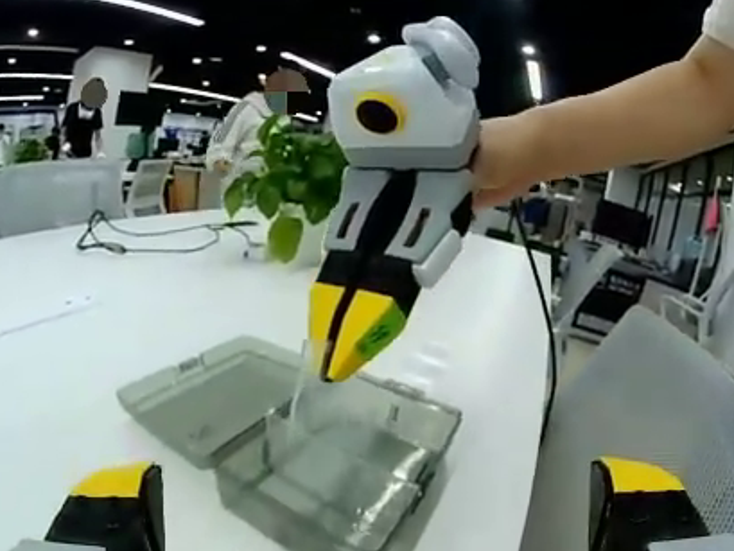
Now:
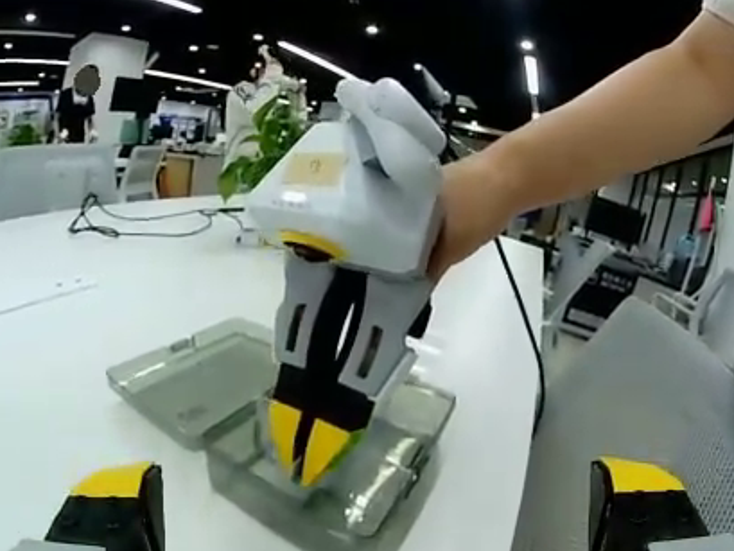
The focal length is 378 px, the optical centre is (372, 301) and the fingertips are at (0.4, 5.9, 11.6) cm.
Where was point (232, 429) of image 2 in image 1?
[241, 447]
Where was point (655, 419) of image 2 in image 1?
[660, 429]
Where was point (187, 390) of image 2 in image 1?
[196, 409]
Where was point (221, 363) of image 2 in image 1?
[229, 382]
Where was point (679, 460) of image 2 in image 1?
[683, 468]
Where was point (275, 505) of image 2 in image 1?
[283, 521]
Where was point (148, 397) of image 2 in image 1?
[157, 416]
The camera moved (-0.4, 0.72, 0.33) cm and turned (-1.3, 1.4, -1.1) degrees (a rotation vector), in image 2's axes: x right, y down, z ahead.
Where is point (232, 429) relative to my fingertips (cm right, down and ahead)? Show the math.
Match in image 1: (241, 447)
Lens distortion: too large to triangulate
Depth ~ 21.8 cm
Right of the camera ~ -8.9 cm
Down from the camera ~ 8.1 cm
Offset = (right, down, depth) - fingertips = (-8.9, 8.1, 21.8) - (0.4, 5.9, 11.6) = (-9.3, 2.2, 10.2) cm
Between the fingers? no
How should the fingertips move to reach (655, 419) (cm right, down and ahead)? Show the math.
Match in image 1: (660, 429)
Lens distortion: too large to triangulate
Depth ~ 21.1 cm
Right of the camera ~ 20.9 cm
Down from the camera ~ 8.6 cm
Offset = (right, down, depth) - fingertips = (20.9, 8.6, 21.1) - (0.4, 5.9, 11.6) = (20.5, 2.7, 9.5) cm
Between the fingers? no
